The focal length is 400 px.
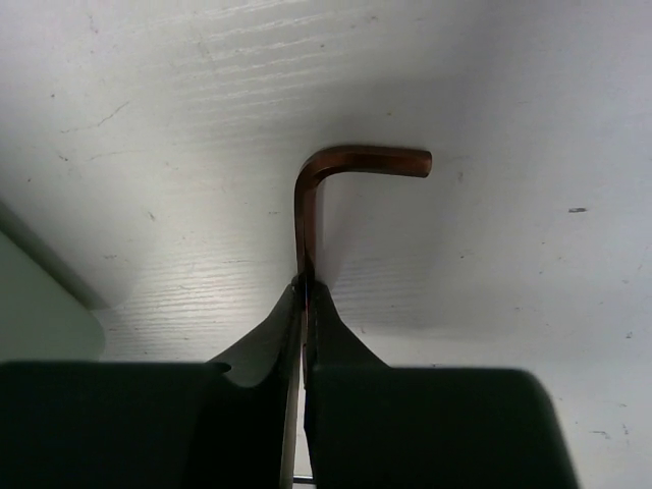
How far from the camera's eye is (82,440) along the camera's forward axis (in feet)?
0.100

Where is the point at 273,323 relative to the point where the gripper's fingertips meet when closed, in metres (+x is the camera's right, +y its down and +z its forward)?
(-0.007, 0.003, -0.045)

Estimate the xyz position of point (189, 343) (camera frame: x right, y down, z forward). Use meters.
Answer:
(-0.063, 0.045, 0.190)

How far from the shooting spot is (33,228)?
0.453 feet

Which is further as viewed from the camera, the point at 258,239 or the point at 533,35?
the point at 258,239

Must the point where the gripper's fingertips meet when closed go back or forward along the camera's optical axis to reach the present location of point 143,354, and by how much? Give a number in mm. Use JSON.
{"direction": "forward", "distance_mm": 54}

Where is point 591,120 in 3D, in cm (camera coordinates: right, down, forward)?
(6.1, -2.9, 9.0)

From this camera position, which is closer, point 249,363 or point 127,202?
point 249,363

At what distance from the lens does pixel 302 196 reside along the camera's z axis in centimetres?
11.4

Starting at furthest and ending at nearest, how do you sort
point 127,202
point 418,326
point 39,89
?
point 418,326 > point 127,202 > point 39,89

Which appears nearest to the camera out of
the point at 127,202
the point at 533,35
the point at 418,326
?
the point at 533,35

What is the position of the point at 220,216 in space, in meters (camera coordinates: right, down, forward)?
(-0.032, -0.010, 0.125)

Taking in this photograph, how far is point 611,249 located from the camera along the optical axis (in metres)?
0.117

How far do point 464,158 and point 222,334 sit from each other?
0.423 feet

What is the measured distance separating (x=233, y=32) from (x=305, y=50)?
1.5 cm

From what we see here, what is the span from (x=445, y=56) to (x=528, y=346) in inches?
4.97

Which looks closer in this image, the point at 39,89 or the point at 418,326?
the point at 39,89

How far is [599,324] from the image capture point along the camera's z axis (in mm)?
145

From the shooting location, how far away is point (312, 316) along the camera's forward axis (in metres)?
0.113

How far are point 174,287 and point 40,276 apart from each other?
1.88 inches

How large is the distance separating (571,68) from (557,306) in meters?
0.088

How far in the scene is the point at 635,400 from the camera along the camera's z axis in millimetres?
188

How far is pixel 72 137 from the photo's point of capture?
0.355 ft

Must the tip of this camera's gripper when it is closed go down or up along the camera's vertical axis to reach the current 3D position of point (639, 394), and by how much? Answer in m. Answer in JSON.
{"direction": "down", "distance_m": 0.051}

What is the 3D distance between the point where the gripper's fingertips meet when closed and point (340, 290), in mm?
13

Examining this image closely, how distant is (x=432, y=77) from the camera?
87 mm

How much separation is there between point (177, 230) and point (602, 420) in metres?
0.231
